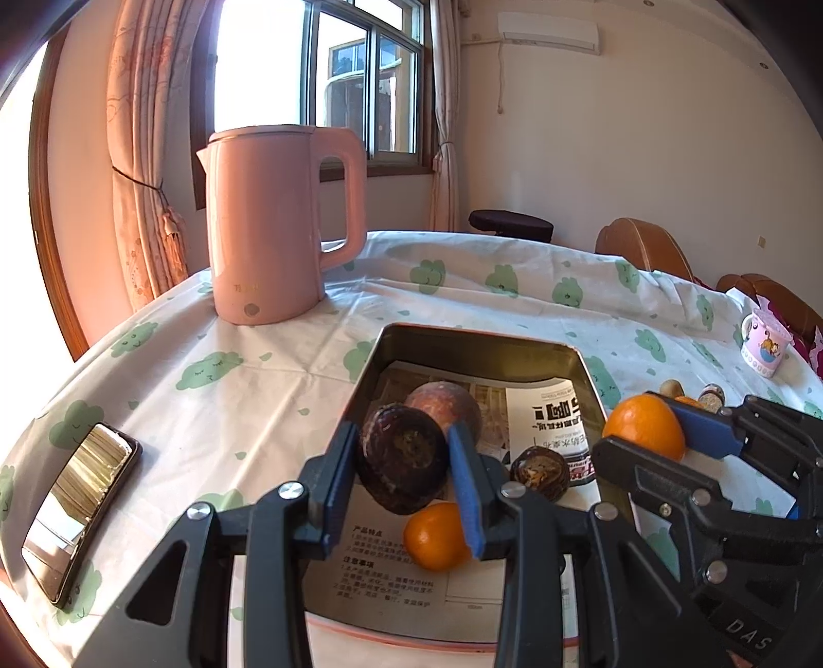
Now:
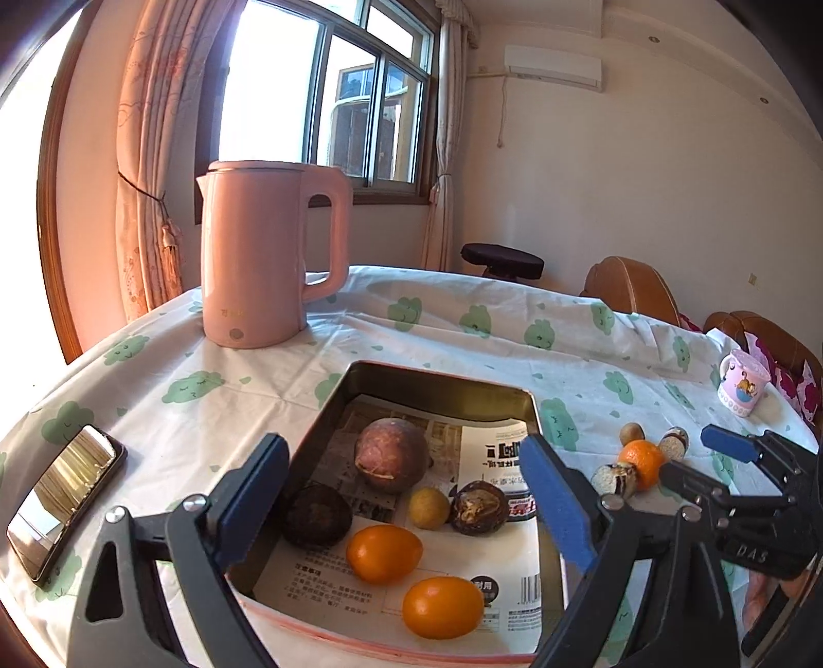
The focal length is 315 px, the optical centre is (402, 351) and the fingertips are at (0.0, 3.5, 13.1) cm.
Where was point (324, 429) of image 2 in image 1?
[361, 401]
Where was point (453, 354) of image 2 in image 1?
[484, 314]
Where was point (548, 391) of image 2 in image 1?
[584, 349]
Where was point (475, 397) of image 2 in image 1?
[513, 357]
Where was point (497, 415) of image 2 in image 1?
[540, 375]
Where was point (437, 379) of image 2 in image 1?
[475, 338]
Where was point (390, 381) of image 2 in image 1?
[425, 344]
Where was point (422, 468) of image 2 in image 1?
[477, 435]
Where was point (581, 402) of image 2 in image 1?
[617, 360]
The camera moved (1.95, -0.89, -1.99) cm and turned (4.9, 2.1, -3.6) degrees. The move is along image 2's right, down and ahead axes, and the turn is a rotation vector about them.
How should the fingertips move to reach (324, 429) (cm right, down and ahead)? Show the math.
Same point in image 1: (361, 401)
Lens distortion: too large to triangulate
Estimated depth ~ 21.0 cm
Right of the camera ~ -5.4 cm
Down from the camera ~ 5.4 cm
Offset = (right, down, depth) - fingertips = (-5.4, 5.4, 21.0) - (0.0, 3.5, 13.1) = (-5.4, 1.9, 7.9) cm
Would closing now pinch that exact spot? no
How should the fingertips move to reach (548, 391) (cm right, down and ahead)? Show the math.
Same point in image 1: (584, 349)
Lens distortion: too large to triangulate
Estimated depth ~ 31.6 cm
Right of the camera ~ 15.9 cm
Down from the camera ~ 4.3 cm
Offset = (right, down, depth) - fingertips = (15.9, 4.3, 31.6) - (0.0, 3.5, 13.1) = (15.9, 0.8, 18.5) cm
Would closing now pinch that exact spot? no
